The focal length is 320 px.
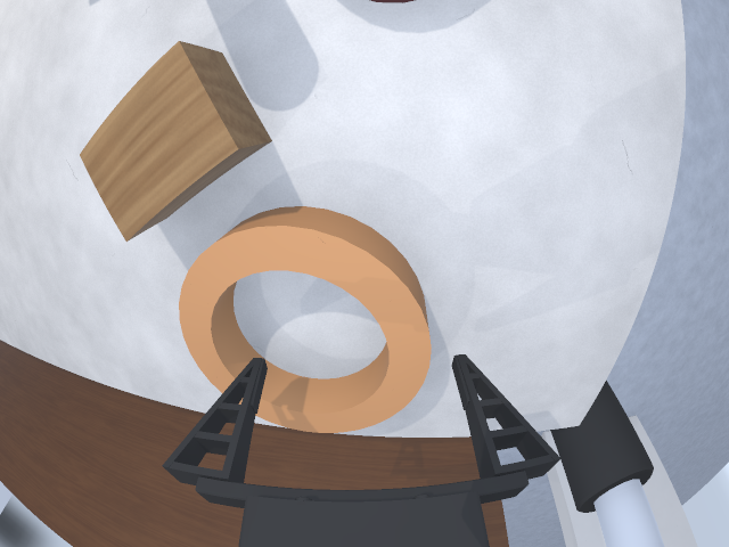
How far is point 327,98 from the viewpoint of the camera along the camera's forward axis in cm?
10.4

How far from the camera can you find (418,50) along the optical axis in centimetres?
9.4

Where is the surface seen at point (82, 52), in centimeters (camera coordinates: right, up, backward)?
(-14.2, 11.1, -9.2)

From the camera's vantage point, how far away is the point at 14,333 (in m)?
0.21

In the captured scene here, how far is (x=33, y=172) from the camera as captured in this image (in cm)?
12.2

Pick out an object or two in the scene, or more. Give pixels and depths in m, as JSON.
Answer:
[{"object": "block", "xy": [171, 137], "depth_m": 0.085}]

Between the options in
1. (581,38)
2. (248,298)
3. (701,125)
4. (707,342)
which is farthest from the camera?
(707,342)

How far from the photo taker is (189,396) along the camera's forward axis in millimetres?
188

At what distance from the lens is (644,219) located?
110 mm

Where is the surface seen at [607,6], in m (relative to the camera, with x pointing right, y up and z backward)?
(0.097, 0.107, -0.071)

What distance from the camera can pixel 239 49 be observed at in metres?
0.10

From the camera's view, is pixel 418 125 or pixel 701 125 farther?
pixel 701 125

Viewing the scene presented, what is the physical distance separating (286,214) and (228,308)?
0.06 m

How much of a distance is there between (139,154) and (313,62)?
0.07m

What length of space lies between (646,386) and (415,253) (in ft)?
5.14

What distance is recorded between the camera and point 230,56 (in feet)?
0.32

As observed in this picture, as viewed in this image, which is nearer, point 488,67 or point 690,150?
point 488,67

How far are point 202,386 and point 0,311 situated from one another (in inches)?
12.01
